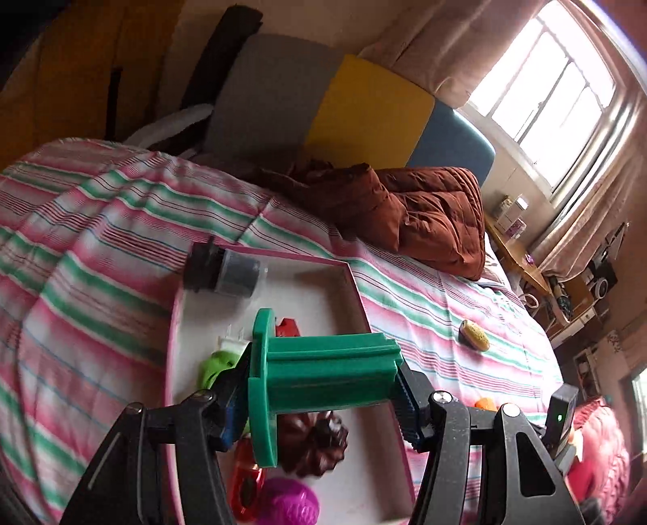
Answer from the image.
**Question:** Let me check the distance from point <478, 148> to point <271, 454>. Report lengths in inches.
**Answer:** 45 inches

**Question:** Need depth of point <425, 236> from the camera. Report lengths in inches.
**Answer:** 17 inches

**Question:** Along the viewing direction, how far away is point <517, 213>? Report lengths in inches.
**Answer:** 36 inches

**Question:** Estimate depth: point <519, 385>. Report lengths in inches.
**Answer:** 15 inches

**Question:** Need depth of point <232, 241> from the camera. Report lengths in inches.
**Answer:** 12 inches

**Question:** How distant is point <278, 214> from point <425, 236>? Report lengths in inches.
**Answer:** 10 inches

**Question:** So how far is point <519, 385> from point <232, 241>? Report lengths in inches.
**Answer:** 24 inches

